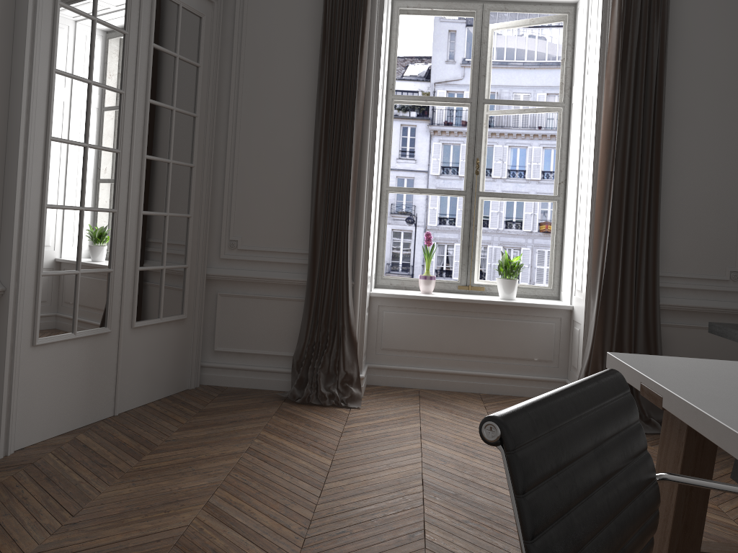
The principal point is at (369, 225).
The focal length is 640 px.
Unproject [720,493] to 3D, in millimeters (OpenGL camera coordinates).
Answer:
(1668, -1277, -3024)

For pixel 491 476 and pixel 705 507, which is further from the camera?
pixel 491 476

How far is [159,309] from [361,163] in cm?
162

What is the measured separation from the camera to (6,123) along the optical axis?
9.66ft

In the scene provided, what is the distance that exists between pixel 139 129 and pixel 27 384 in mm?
1504

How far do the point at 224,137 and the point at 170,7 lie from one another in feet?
3.10

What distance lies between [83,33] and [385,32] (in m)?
2.18

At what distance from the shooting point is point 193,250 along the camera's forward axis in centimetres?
428

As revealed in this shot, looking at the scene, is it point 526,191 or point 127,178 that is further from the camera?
point 526,191

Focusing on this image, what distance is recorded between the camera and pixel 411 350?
4.73 meters

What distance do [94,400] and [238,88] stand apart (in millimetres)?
2249

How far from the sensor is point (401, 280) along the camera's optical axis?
5048 millimetres

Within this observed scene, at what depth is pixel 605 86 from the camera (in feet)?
13.8

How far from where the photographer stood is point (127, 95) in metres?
3.61

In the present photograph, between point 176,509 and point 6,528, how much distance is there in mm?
592

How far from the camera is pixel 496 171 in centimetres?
786

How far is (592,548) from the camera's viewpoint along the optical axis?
873 millimetres

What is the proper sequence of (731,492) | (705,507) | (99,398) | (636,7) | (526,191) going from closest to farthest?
1. (731,492)
2. (705,507)
3. (99,398)
4. (636,7)
5. (526,191)

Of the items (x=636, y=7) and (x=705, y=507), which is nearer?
(x=705, y=507)

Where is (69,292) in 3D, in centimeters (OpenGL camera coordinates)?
(-155, -35, -329)

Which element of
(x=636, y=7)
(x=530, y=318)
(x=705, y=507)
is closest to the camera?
(x=705, y=507)

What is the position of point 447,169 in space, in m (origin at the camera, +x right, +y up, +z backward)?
(0.98, 0.69, -7.92)

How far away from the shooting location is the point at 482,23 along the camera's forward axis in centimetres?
503
